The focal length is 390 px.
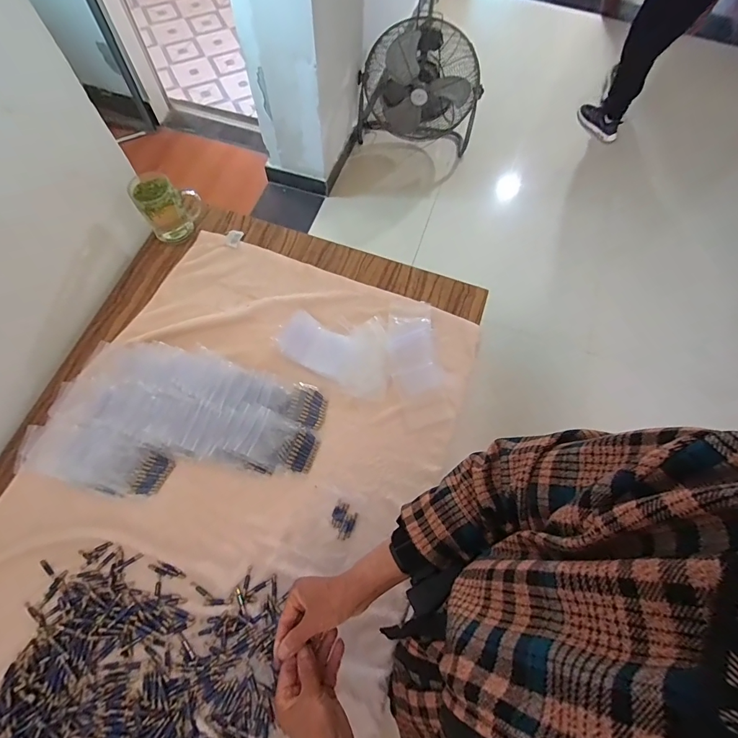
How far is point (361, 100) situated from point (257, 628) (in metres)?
2.130

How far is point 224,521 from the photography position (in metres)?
0.619

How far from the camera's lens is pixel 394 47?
1.640 m

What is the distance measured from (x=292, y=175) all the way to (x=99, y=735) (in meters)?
1.861

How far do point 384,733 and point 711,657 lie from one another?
0.538 metres

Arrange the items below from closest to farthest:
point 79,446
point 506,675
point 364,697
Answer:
point 506,675 → point 364,697 → point 79,446

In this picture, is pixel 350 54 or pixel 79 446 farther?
pixel 350 54

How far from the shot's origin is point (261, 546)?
60.3cm

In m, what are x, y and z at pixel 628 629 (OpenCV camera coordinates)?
(0.137, 0.138, 0.206)

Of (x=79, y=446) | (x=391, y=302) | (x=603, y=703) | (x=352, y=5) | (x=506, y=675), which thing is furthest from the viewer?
(x=352, y=5)

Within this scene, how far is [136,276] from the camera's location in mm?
779

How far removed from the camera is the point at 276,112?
5.106 ft

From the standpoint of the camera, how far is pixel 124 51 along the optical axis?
1714 mm

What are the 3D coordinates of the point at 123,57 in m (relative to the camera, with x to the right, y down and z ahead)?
(-1.101, -1.396, 1.747)

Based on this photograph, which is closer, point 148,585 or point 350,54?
point 148,585

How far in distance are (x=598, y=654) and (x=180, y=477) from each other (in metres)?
0.606

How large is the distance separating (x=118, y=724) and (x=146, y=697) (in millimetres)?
40

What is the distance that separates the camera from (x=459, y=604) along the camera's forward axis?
1.050 feet

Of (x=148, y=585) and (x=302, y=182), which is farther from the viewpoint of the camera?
(x=302, y=182)

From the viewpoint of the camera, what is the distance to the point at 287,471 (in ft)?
2.111

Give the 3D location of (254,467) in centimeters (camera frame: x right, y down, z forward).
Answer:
(-18.7, 16.2, 63.7)

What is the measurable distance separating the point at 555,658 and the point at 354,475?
445mm

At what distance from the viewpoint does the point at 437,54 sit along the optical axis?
1715 millimetres
